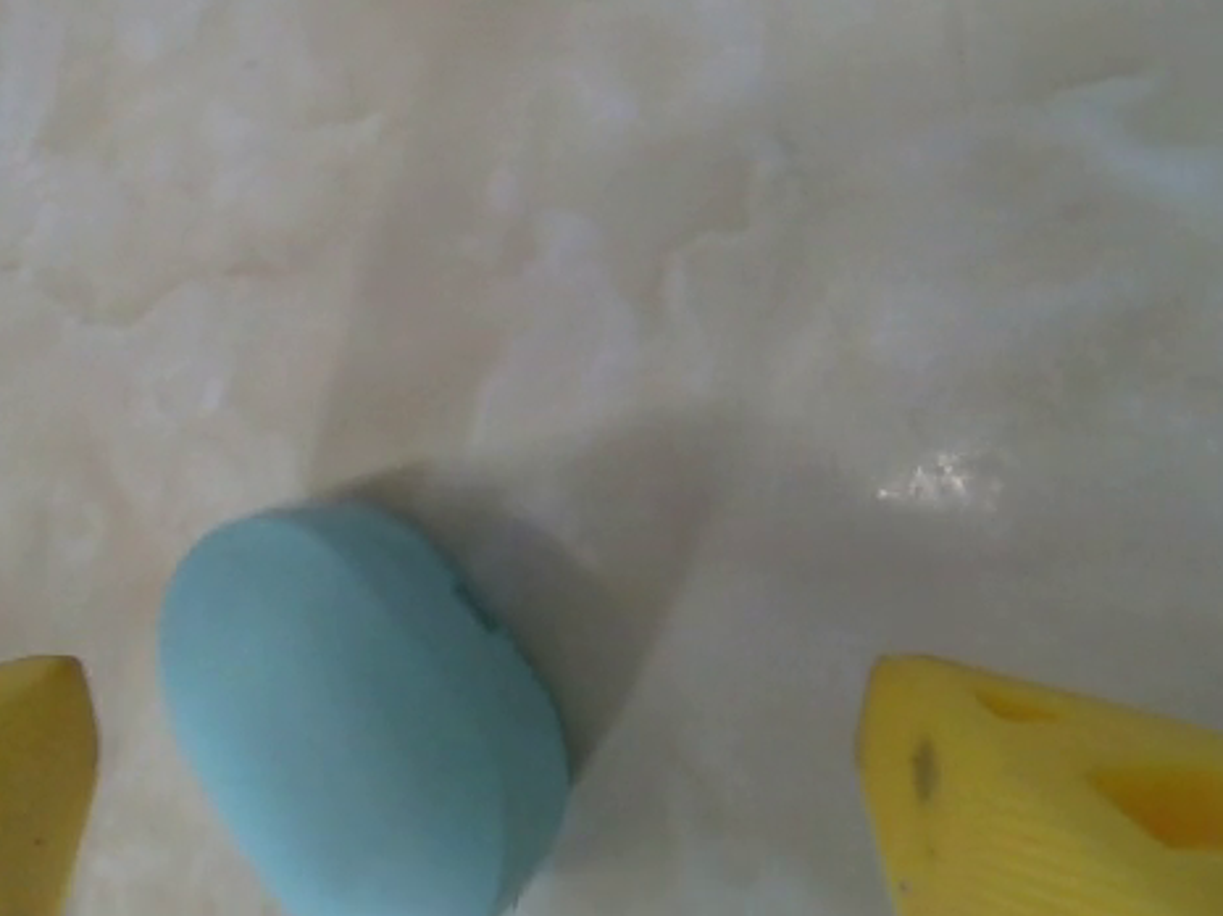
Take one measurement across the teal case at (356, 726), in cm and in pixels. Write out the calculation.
Real size ≈ 4.3 cm
Edge pixels: (227, 819), (501, 624)
Apparent size = √((501 - 227)² + (819 - 624)²) = 336 px
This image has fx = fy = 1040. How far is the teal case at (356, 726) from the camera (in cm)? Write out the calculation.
Depth = focal length × real size / apparent size = 1040 × 4.3 / 336 = 13.3 cm
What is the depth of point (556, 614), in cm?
13.7
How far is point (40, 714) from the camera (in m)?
0.084
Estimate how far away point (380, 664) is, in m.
0.121
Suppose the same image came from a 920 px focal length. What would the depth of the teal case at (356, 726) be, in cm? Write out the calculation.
Depth = focal length × real size / apparent size = 920 × 4.3 / 336 = 11.8 cm
